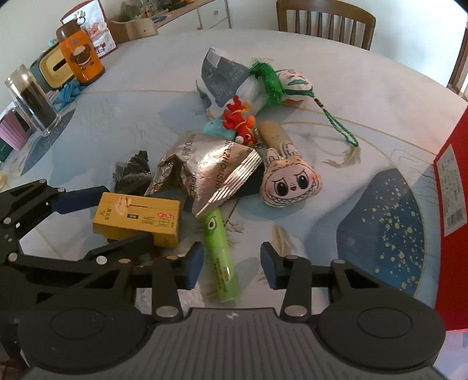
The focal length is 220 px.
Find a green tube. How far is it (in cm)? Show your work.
Location: (221, 257)
Edge pixels: (208, 258), (230, 253)
Size in pixels = √((230 - 208)² + (258 - 253)²) = 23 px
Physical size ≈ 1.8 cm
Depth = focal length · physical size / size in pixels = 220 · 1.8 / 23 = 17.2 cm
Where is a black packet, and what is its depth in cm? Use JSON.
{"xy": [133, 172], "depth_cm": 20.2}
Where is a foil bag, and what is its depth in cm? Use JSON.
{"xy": [211, 167], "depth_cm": 17.3}
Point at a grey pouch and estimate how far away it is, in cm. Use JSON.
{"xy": [225, 79], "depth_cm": 22.9}
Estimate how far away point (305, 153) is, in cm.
21.9
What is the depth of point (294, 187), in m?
0.174
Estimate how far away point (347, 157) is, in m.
0.210
